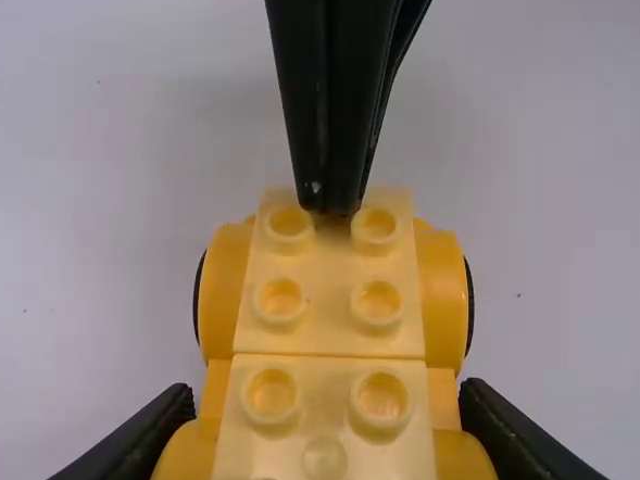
Pixel (139, 455) appears at a camera distance of 66 mm.
From the viewpoint of this photo, pixel (73, 248) is 131 mm away.
The distance between the lens and pixel (576, 370) is 106 mm.
The scene depth at pixel (599, 193) is 142 mm.
The actual distance between pixel (73, 248) and pixel (599, 193) is close to 173 mm.
Straight-line distance, pixel (139, 455) to pixel (625, 460): 103 mm.
